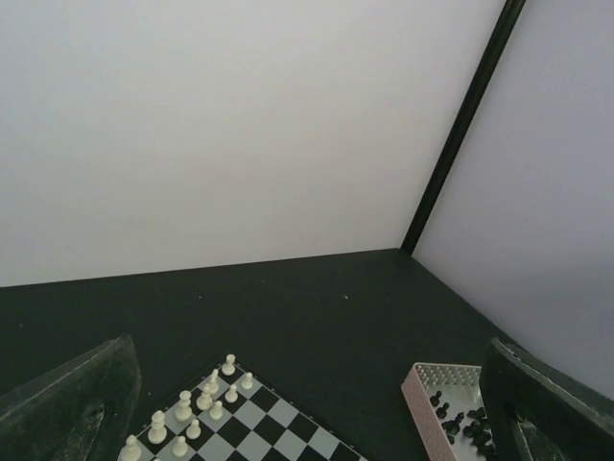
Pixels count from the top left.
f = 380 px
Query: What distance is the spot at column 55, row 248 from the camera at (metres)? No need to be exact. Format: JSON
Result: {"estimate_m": 0.61}
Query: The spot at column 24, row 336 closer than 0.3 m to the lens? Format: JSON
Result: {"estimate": false}
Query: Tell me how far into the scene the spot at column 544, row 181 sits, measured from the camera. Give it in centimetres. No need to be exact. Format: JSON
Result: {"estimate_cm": 79}
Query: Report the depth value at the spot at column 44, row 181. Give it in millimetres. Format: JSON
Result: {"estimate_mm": 553}
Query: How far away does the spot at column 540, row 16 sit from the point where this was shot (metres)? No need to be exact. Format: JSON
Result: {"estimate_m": 0.77}
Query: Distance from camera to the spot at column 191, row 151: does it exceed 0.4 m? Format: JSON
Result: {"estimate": true}
